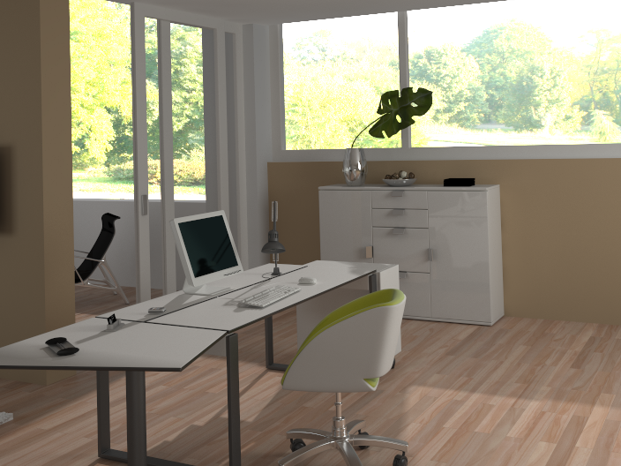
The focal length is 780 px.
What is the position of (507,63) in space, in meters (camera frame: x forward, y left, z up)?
(6.36, -1.67, 1.42)

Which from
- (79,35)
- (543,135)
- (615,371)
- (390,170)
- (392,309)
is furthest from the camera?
(79,35)

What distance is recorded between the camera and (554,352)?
5496 millimetres

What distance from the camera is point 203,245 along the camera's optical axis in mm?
4437

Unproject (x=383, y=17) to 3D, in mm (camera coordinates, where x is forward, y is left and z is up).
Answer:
(6857, -658, 1952)

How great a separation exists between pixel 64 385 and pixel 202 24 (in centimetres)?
314

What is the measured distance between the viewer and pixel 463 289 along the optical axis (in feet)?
20.7

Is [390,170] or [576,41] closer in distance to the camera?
[576,41]

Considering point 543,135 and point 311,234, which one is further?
point 311,234

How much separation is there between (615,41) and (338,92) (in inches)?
99.0

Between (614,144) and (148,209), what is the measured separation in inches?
146

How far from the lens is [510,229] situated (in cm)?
645

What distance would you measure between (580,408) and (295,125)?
13.0ft

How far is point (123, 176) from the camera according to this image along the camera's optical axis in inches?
587

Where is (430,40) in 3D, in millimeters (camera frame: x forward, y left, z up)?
(6669, -1055, 1692)

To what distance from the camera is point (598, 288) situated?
617 centimetres

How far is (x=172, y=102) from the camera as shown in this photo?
21.0ft

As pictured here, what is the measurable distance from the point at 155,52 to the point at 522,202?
10.6 ft

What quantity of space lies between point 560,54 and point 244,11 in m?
2.68

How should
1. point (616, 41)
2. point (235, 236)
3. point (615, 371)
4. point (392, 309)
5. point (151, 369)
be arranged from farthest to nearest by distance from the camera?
1. point (235, 236)
2. point (616, 41)
3. point (615, 371)
4. point (392, 309)
5. point (151, 369)

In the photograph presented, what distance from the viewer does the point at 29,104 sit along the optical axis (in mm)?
5119

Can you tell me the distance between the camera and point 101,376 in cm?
405

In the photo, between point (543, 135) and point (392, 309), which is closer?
point (392, 309)
